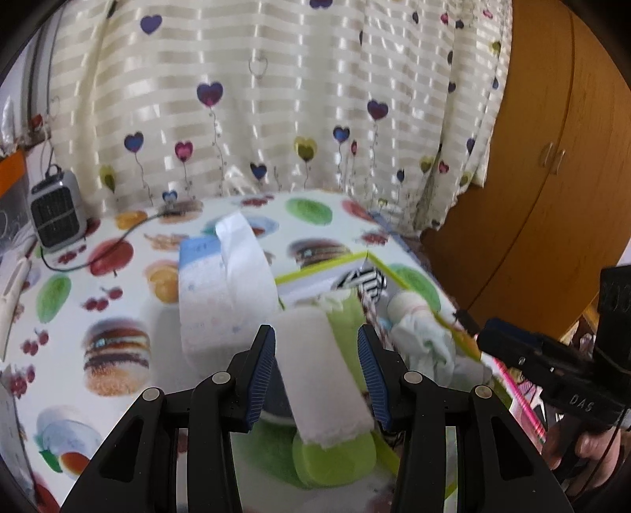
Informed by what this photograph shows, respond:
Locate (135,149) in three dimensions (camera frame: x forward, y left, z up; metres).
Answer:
(0.363, 0.379, 0.251)

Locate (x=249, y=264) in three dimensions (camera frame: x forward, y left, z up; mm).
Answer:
(202, 56, 3)

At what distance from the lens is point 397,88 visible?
0.54 metres

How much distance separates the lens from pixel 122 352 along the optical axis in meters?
0.19

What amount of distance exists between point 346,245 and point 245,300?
24.8 cm

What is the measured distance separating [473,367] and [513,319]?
32.71 inches

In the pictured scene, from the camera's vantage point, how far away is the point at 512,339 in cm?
11.9

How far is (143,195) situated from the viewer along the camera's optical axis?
438 millimetres

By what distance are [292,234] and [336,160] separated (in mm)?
334

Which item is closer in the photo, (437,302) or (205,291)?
(205,291)

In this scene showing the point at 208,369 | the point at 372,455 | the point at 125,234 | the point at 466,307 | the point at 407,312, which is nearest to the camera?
the point at 372,455

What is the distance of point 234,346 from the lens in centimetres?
17.1

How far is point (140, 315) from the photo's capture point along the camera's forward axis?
22.6 cm

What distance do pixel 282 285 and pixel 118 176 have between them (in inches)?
18.65

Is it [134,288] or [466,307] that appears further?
[466,307]

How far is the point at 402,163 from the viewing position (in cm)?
73.0

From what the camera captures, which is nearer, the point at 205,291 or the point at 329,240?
the point at 205,291

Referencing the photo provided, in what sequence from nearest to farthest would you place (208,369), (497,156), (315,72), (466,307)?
1. (208,369)
2. (315,72)
3. (497,156)
4. (466,307)

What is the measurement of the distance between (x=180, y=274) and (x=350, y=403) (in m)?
0.18

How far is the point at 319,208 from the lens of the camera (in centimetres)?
46.7

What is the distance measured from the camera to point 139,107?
318 mm

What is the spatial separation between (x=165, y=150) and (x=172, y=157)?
26mm

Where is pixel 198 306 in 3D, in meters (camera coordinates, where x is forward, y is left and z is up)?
(0.178, 0.093, -0.031)
